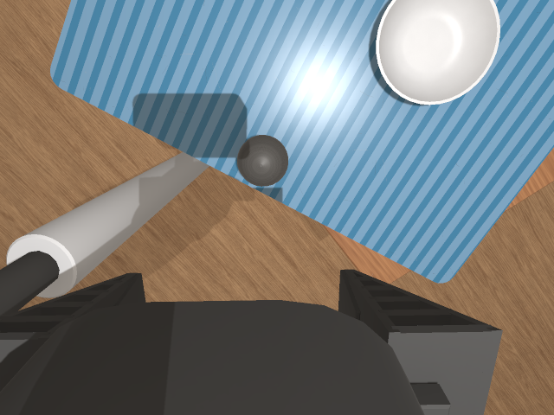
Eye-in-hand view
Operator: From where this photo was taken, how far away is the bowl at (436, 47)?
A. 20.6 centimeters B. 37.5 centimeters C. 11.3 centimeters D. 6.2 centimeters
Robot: B. 37.5 centimeters
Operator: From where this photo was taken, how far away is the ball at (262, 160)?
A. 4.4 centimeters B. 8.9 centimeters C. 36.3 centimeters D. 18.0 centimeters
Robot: C. 36.3 centimeters
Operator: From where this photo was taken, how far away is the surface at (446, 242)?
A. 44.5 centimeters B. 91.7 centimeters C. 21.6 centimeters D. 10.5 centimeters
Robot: A. 44.5 centimeters
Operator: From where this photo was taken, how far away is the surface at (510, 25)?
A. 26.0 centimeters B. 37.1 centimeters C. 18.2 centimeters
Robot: B. 37.1 centimeters
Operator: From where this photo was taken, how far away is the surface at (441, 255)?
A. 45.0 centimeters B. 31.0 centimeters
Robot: A. 45.0 centimeters
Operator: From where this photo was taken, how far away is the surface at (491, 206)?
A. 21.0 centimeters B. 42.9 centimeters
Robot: B. 42.9 centimeters
